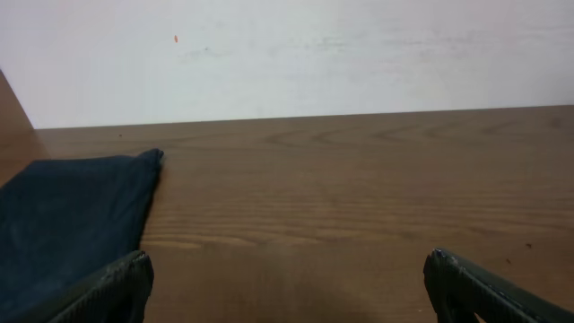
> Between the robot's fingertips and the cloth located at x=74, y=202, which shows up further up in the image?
The cloth located at x=74, y=202 is further up in the image.
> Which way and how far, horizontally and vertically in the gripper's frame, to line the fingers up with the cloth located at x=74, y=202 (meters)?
The alignment correction needed for the cloth located at x=74, y=202 in the end effector's frame is 0.277 m left and 0.138 m down.
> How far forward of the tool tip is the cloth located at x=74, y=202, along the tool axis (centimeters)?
That'd be 24.0 cm.
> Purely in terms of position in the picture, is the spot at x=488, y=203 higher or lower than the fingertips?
In the picture, the spot at x=488, y=203 appears higher than the fingertips.
